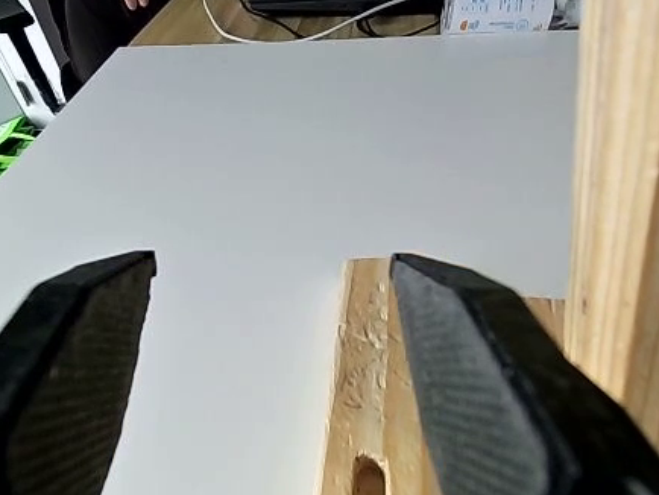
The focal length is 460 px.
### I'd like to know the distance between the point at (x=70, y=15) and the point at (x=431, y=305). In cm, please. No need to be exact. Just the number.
106

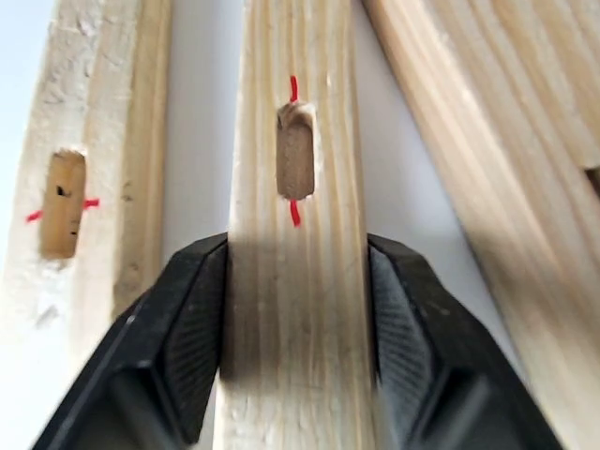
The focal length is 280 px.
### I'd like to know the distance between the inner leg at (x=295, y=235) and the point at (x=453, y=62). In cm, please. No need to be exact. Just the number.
7

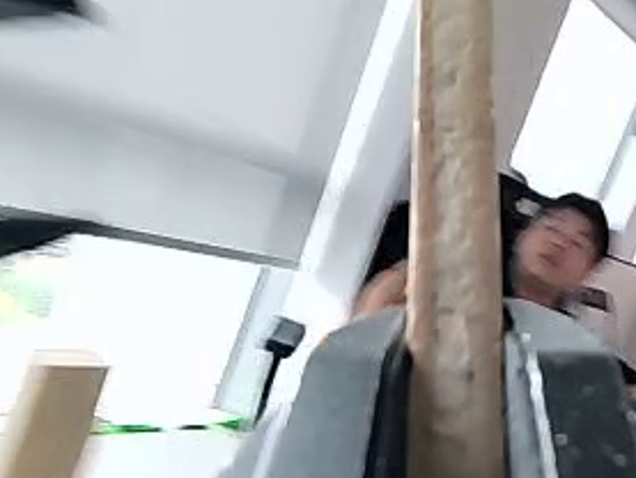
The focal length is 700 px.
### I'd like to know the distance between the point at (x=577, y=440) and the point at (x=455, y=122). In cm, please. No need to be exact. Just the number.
5

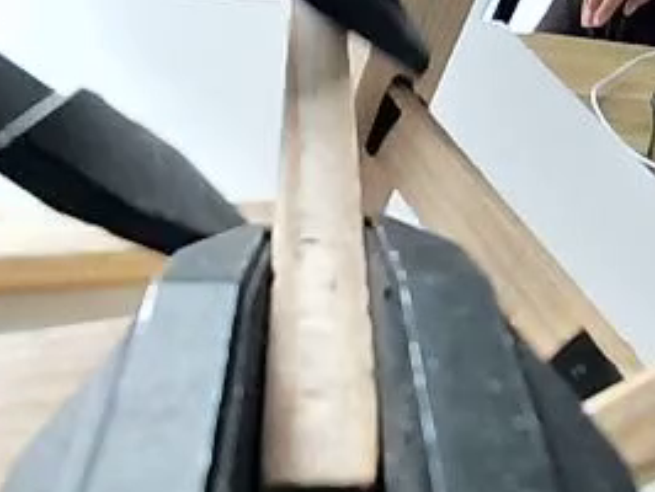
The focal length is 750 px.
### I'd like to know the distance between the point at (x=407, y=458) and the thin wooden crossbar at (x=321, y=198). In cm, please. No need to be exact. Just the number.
5

